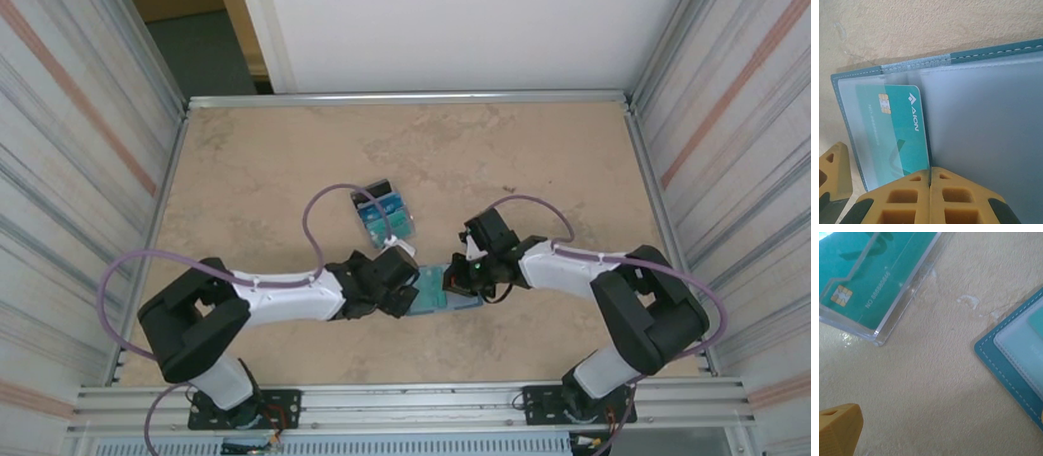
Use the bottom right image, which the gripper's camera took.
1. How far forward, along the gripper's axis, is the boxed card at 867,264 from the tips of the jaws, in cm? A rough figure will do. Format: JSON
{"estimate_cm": 5}
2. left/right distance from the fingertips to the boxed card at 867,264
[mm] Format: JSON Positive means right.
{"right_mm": -51}
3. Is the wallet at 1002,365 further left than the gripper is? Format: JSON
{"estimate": false}
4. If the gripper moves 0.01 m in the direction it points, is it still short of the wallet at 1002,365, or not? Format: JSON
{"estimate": true}
